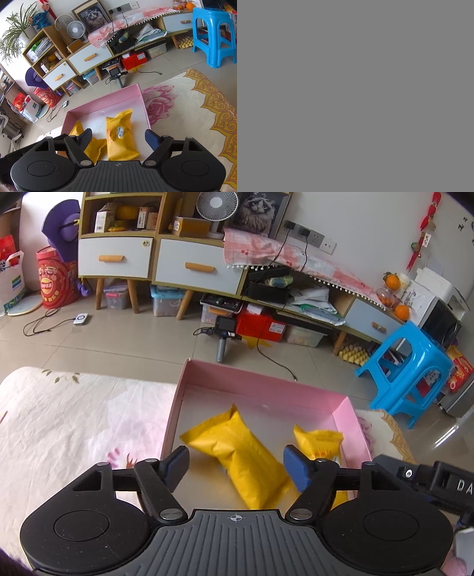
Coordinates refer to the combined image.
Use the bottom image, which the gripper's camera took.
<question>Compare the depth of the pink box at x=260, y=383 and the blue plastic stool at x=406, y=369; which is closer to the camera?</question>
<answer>The pink box.</answer>
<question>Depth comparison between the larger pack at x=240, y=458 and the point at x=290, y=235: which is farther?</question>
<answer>The point at x=290, y=235.</answer>
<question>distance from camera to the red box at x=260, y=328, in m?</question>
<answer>1.024 m.</answer>
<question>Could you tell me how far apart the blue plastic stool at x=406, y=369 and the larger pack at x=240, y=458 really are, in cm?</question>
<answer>100.2 cm.</answer>
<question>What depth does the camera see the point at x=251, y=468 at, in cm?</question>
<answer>19.8 cm.</answer>
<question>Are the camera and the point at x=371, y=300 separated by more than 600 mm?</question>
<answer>Yep.</answer>
